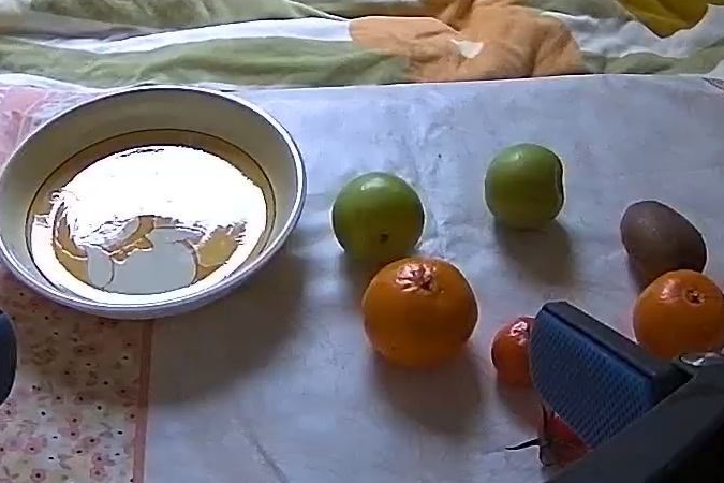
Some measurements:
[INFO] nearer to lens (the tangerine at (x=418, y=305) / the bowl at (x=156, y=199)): tangerine
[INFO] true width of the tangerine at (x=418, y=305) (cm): 6.0
